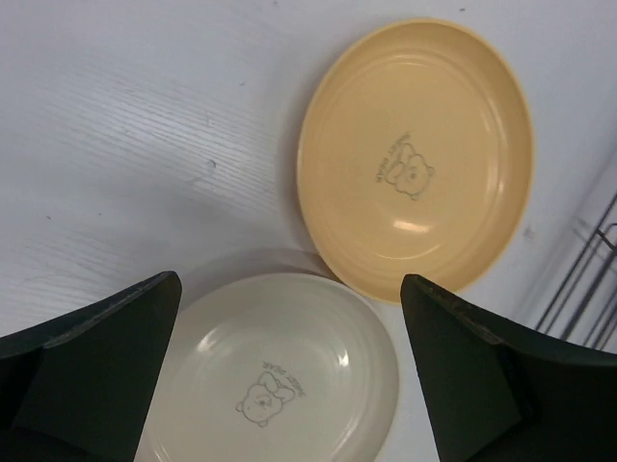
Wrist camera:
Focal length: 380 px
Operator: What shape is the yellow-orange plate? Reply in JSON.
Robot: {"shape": "round"}
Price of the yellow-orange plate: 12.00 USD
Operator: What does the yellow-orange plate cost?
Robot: 12.00 USD
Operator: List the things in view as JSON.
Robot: ["yellow-orange plate", "cream plate", "dark wire rack", "black gripper fingers", "white tabletop"]
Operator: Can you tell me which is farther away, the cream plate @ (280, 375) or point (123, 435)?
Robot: cream plate @ (280, 375)
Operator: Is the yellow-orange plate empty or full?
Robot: Empty
